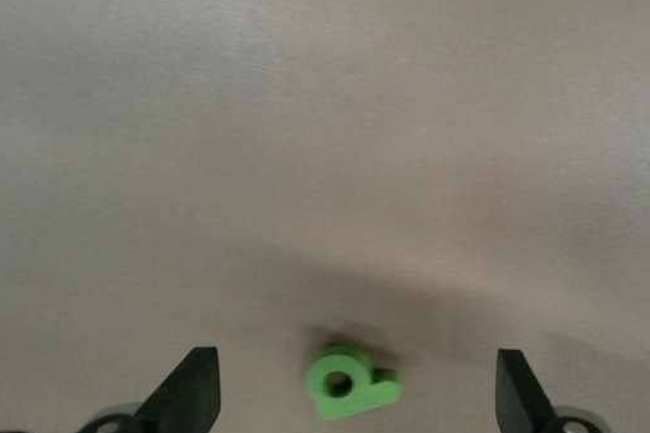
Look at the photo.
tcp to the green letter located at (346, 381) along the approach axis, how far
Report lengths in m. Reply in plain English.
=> In the pointing direction, the distance still to close between the jaws and the green letter located at (346, 381) is 0.022 metres.
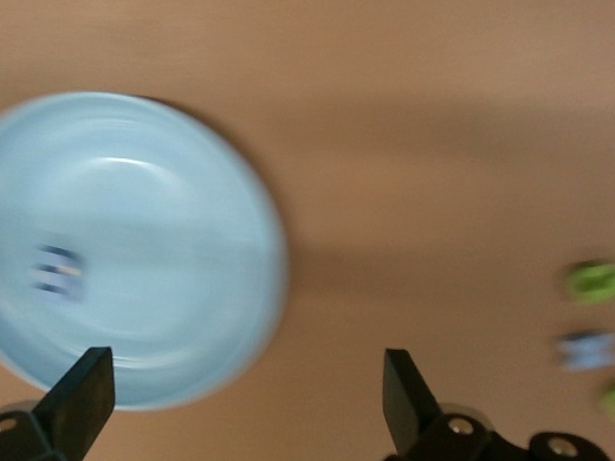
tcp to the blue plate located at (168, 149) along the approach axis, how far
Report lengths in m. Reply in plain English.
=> In the pointing direction, the distance still to close between the jaws and the blue plate located at (168, 149) is 0.112 metres.
